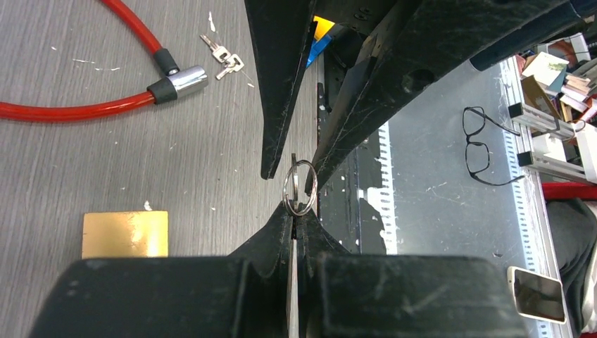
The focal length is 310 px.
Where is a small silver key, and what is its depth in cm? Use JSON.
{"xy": [220, 53], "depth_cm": 36.3}
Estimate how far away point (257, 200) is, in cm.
34.6
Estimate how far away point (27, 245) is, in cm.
24.3
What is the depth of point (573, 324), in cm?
76.8
